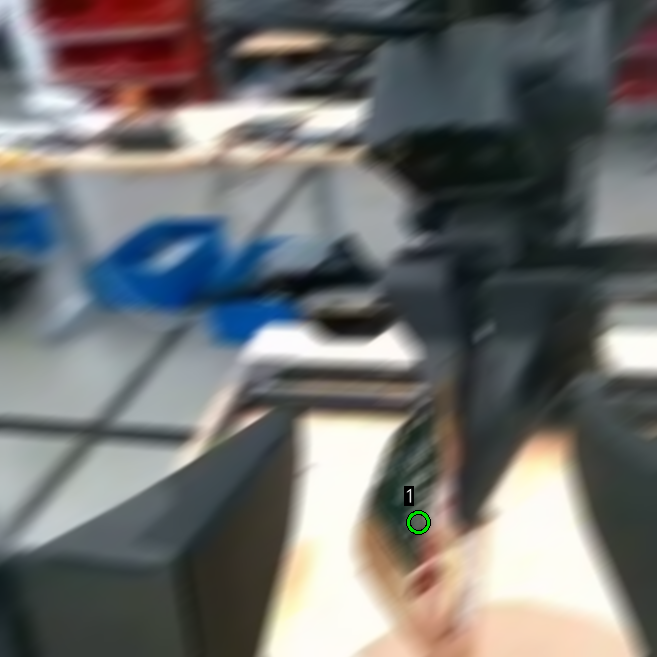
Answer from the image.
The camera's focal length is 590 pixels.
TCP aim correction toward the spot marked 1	0 cm left / 5 cm down
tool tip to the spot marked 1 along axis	4 cm
